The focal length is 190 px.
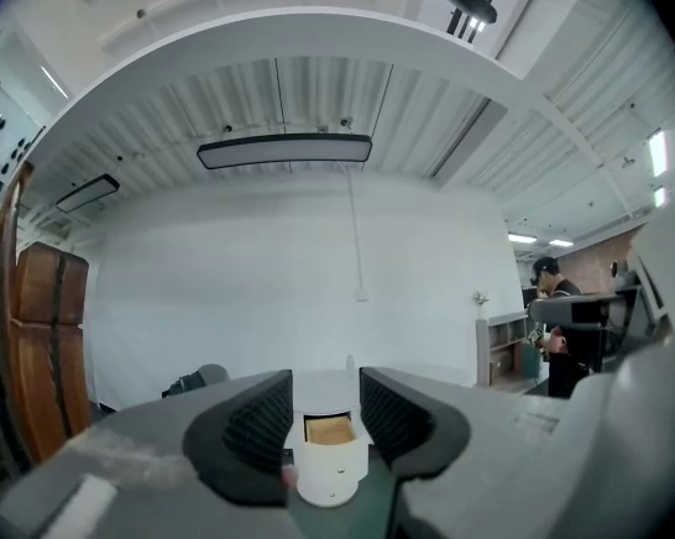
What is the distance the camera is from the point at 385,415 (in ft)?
0.263

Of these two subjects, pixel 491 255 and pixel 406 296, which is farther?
pixel 491 255

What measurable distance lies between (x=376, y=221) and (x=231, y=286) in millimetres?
1379

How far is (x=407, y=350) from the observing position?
1419 millimetres

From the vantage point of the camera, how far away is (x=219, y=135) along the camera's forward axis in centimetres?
116.1

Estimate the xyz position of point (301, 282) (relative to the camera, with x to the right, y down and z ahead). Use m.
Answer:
(-0.289, 0.104, 1.454)

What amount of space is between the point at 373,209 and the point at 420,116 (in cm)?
89.0

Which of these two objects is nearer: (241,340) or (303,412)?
(303,412)

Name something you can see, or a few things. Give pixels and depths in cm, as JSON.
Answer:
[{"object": "open drawer", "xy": [329, 429], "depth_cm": 80.2}]

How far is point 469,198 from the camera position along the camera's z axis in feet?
6.342

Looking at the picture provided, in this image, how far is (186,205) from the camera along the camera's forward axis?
1.509 metres

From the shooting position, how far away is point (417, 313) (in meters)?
1.504

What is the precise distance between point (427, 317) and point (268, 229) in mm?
1561

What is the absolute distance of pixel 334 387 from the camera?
1020mm

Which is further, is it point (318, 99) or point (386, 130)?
point (386, 130)

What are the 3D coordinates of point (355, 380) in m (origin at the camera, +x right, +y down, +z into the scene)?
(0.132, 0.753, 1.159)

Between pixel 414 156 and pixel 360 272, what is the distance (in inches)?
50.63

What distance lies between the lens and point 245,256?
1453 millimetres
